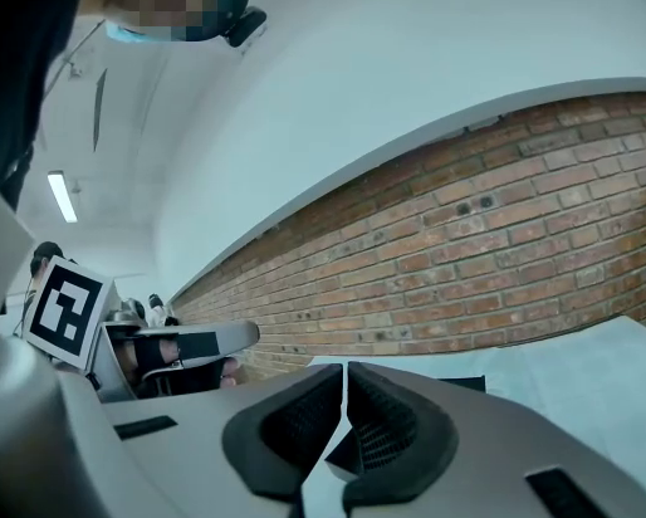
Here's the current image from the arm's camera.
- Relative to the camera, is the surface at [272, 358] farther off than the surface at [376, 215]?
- yes
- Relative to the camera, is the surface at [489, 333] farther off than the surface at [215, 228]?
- no
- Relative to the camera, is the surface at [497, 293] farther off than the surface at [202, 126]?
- no
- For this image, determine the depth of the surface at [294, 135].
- 0.647 metres
